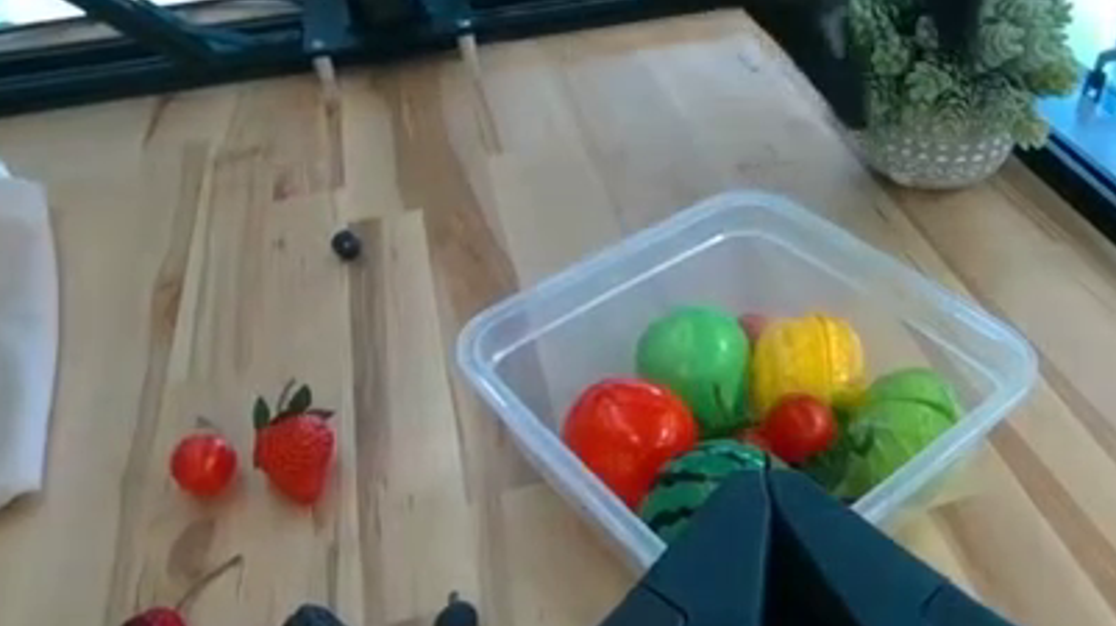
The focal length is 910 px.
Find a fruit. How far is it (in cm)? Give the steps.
Location: (296, 438)
Endpoints: (257, 443), (332, 443)
Apparent span = 332 - 257 = 75 px
True span ≈ 3.0 cm
Distance from the camera = focal length · true span / apparent span = 910 · 3.0 / 75 = 36.4 cm
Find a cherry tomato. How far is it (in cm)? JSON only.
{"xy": [797, 429], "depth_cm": 34.4}
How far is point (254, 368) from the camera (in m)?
0.440
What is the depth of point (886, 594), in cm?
7.3
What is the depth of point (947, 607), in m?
0.070
